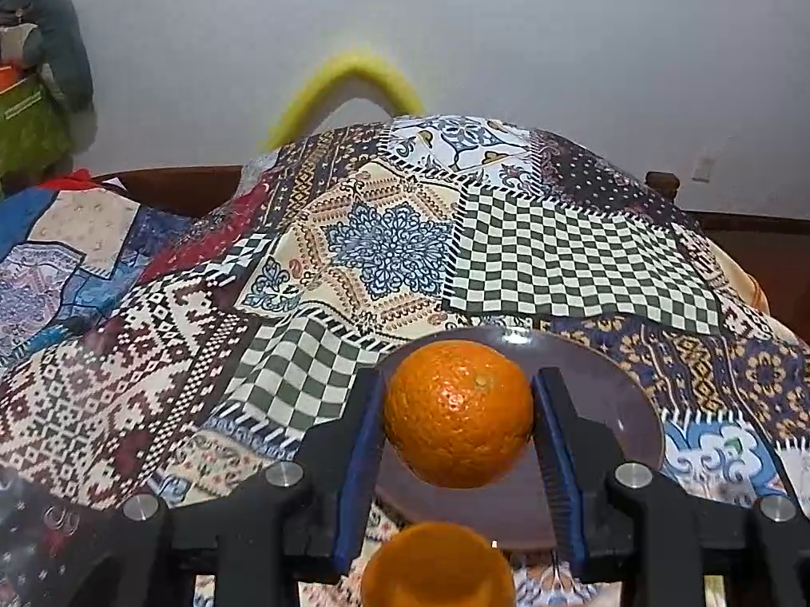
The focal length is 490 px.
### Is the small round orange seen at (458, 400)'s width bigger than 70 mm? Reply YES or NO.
NO

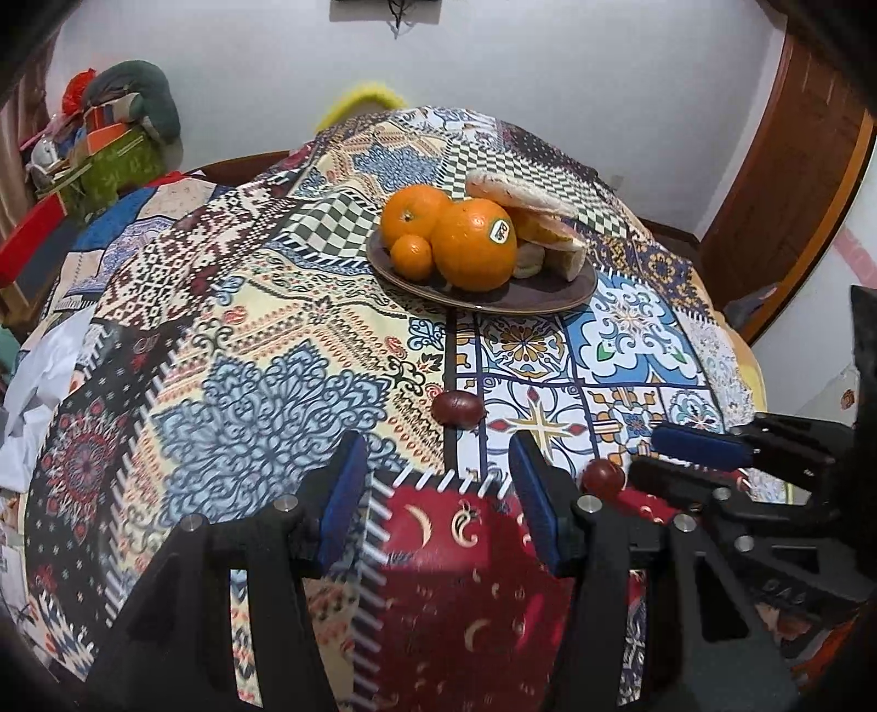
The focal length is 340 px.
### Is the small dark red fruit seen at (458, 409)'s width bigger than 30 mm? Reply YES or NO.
NO

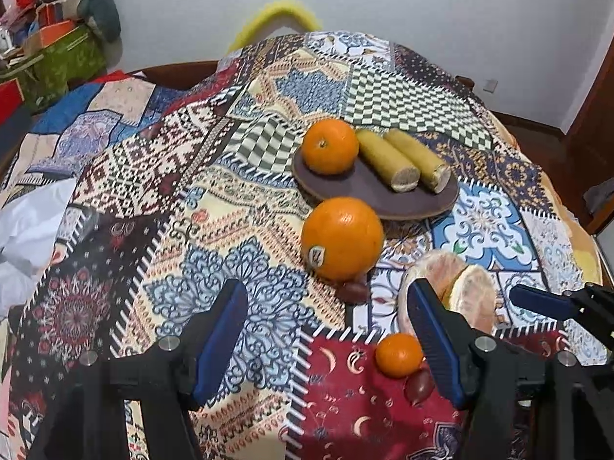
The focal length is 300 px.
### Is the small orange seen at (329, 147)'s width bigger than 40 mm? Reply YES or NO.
YES

